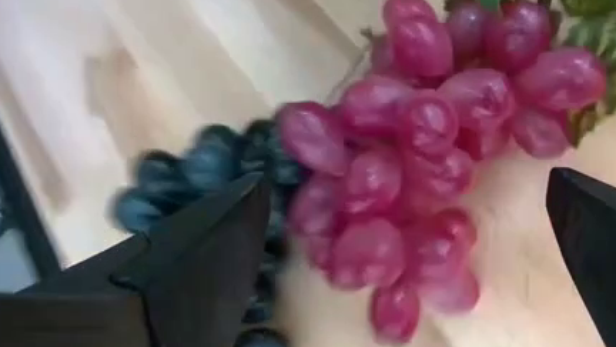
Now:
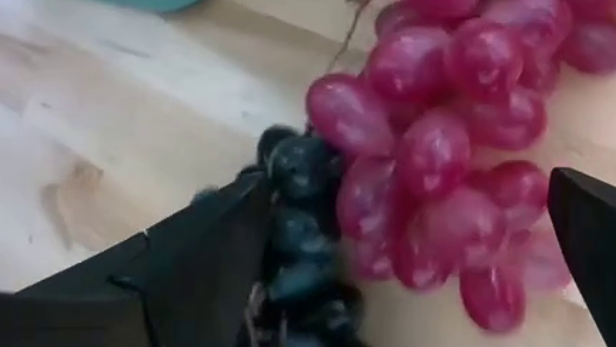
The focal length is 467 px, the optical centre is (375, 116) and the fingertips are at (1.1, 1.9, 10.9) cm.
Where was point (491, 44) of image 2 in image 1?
[428, 117]
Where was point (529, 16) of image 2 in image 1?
[482, 92]
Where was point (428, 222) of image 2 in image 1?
[347, 237]
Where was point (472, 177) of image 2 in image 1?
[393, 211]
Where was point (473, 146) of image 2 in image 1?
[404, 187]
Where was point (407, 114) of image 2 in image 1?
[364, 144]
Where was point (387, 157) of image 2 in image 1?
[336, 176]
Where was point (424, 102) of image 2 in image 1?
[377, 139]
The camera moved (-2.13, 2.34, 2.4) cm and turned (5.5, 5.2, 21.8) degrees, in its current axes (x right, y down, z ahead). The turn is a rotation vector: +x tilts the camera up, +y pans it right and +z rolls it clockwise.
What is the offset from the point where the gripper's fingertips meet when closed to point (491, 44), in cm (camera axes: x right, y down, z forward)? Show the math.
In image 1: (428, 117)
Lens distortion: small
Corrected for the turn = (428, 117) rotated by (-5.5, -5.2, -21.8) degrees = (391, 149)
Parallax in y = 149 − 44 = 105 px
Pixels from centre = 149 − 116 = 33 px
Depth = (focal length × move down − pixels from centre × move ahead) / parallax = (467 × 2.34 − 33 × 2.4) / 105 = (1092.78 − 79.2) / 105 = 1013.58 / 105 = 9.7 cm
Right of the camera = (x − centre x) × depth / focal length = (491 − 375) × 9.7 / 467 = 2.4 cm
Down from the camera = (y − centre y) × depth / focal length = (44 − 116) × 9.7 / 467 = -1.5 cm
Offset = (right, down, depth) − fingertips = (2.4, -1.5, 9.7) − (1.1, 1.9, 10.9) = (1.3, -3.4, -1.2) cm
Between the fingers? no
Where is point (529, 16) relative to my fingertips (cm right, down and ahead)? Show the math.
In image 1: (482, 92)
Lens distortion: small
Corrected for the turn = (482, 92) rotated by (-5.5, -5.2, -21.8) degrees = (431, 106)
Parallax in x = 431 − 529 = -98 px
Pixels from centre = 431 − 375 = 56 px
Depth = (focal length × move right − pixels from centre × move ahead) / parallax = (467 × (-2.13) − 56 × 2.4) / (-98) = (-994.71 − 134.4) / (-98) = -1129.11 / (-98) = 11.5 cm
Right of the camera = (x − centre x) × depth / focal length = (529 − 375) × 11.5 / 467 = 3.8 cm
Down from the camera = (y − centre y) × depth / focal length = (16 − 116) × 11.5 / 467 = -2.5 cm
Offset = (right, down, depth) − fingertips = (3.8, -2.5, 11.5) − (1.1, 1.9, 10.9) = (2.7, -4.4, 0.6) cm
Between the fingers? no
